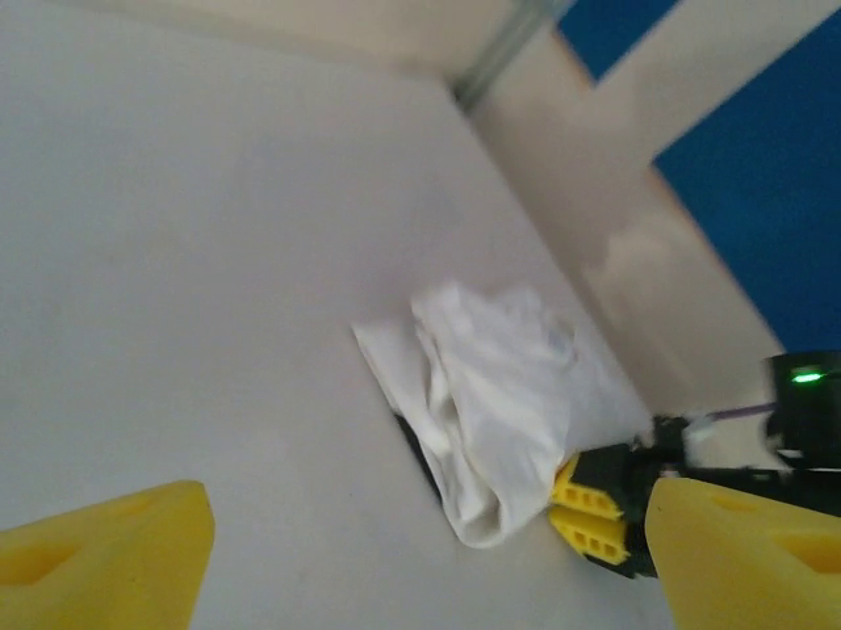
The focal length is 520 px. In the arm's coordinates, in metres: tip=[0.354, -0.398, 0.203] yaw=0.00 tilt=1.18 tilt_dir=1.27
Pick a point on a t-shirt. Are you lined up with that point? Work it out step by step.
T-shirt: at (501, 395)
Spot straight below the gripper: (162, 614)
Offset right in the image ≈ 0.176 m
Offset up in the image ≈ 0.142 m
Image right, in the arm's axes = (cos(yaw), sin(yaw)) = (cos(0.00), sin(0.00)) = (1.000, 0.000)
Image up, in the arm's axes = (-sin(yaw), cos(yaw)) = (0.000, 1.000)
Move = offset right · image right + offset up · image up = 0.176 · (1.000, 0.000) + 0.142 · (0.000, 1.000) = (0.176, 0.142) m
Target = tip + move = (0.354, -0.398) + (0.176, 0.142) = (0.530, -0.256) m
Distance to move = √(0.176² + 0.142²) = 0.226 m
Lined up (within 0.02 m)? 0.226 ≥ 0.02, so no
